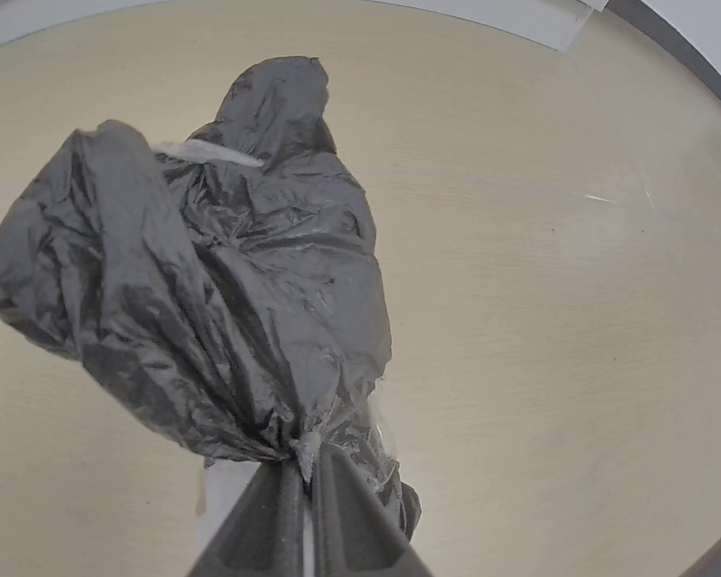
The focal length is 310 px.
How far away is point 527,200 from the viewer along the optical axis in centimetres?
21.9

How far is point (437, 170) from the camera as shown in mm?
207

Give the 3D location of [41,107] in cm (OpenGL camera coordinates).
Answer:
(-26.2, 15.8, -15.7)

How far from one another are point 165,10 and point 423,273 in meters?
0.37

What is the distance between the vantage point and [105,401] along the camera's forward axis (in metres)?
0.12

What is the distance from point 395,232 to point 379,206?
0.061ft

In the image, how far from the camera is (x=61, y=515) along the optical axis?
0.299ft

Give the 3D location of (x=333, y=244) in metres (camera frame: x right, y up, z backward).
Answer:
(-0.007, 0.012, -0.086)

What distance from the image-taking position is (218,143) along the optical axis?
0.256ft

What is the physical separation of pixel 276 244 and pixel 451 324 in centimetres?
12.1

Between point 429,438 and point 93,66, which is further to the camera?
point 93,66

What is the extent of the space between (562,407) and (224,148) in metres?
0.22

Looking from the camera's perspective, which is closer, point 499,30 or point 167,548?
point 167,548

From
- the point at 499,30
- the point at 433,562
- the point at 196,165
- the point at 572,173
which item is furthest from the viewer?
the point at 499,30

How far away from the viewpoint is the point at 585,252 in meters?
0.22

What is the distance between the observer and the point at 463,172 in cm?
21.2

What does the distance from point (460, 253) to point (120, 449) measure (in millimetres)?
211

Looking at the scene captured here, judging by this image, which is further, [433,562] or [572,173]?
[572,173]

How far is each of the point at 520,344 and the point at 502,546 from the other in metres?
0.11

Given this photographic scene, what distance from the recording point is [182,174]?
0.242 ft

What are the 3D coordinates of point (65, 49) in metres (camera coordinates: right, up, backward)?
(-0.288, 0.250, -0.181)

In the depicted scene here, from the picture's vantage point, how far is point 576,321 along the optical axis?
0.641 ft

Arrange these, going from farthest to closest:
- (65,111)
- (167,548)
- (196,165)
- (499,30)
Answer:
(499,30) → (65,111) → (167,548) → (196,165)
